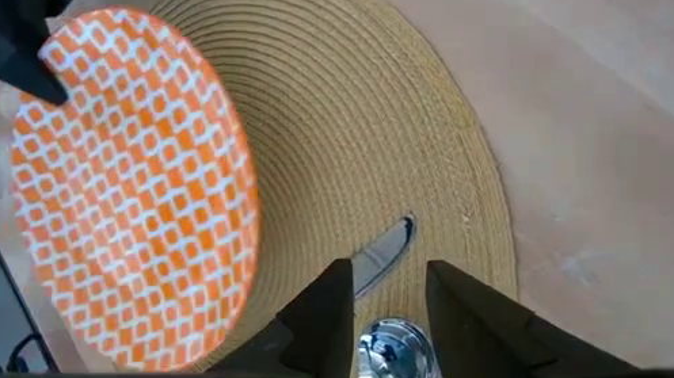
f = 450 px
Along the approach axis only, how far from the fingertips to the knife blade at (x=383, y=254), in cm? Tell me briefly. About 10.7 centimeters along the axis.
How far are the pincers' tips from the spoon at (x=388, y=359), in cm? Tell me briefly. Looks like 11.2 centimeters.
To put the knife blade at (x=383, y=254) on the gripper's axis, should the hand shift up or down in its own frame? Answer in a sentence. The gripper should go down.
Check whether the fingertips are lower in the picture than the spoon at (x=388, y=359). No.
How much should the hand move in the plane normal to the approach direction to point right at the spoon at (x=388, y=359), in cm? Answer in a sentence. Move the gripper 0.6 centimeters right and 8.4 centimeters down.
